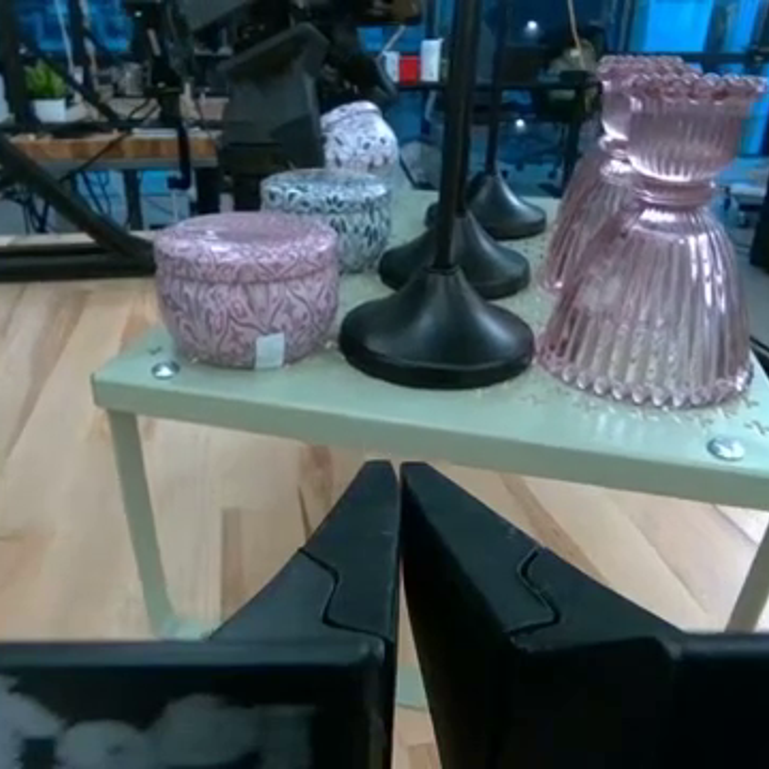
Which way along the image's horizontal axis does the round lavender holder located at (246, 263) need to go to meet the stand located at (426, 338)? Reply with left or right.
Answer: right
Is the round lavender holder located at (246, 263) narrow enough for gripper fingers that max out at 3 centimeters?
Answer: no
